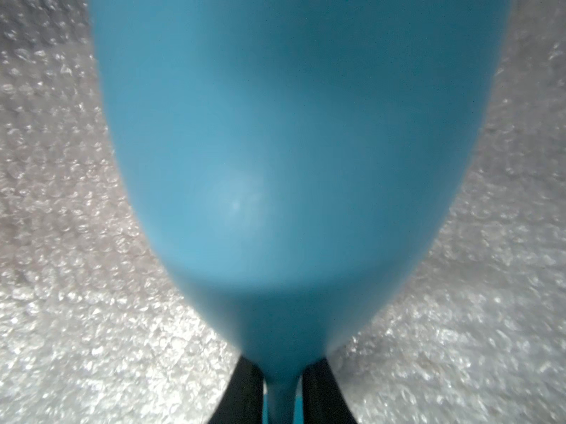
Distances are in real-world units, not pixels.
For the log: distance between the spot at pixel 42,258 and the spot at pixel 233,384? Answer in a sentence.
=> The spot at pixel 42,258 and the spot at pixel 233,384 are 14.3 cm apart.
For the log: distance between the spot at pixel 550,298 and the spot at pixel 156,275? Answer in a sentence.
=> The spot at pixel 550,298 and the spot at pixel 156,275 are 18.9 cm apart.
For the log: distance between the spot at pixel 247,333 and the spot at pixel 445,322? Answer in a sentence.
=> The spot at pixel 247,333 and the spot at pixel 445,322 are 9.2 cm apart.
What depth does the camera see the spot at pixel 42,258 at? Answer in a sentence.
=> By my estimate, the spot at pixel 42,258 is 14.0 cm from the camera.
Tell me if the spot at pixel 445,322 is nearer to the camera than 27 cm.
=> yes
What depth does the camera see the spot at pixel 550,298 at? Answer in a sentence.
=> The camera sees the spot at pixel 550,298 at a depth of 10.3 cm.
Need to know the nearer one: the spot at pixel 509,339 or the spot at pixel 233,384. Answer in a sentence.
=> Looking at the spot at pixel 509,339 and the spot at pixel 233,384, what sits nearer the lens is the spot at pixel 233,384.
I want to know how far the spot at pixel 247,333 is from the camera. Answer in a sentence.
=> Along the camera's viewing axis, the spot at pixel 247,333 is 8.9 cm out.
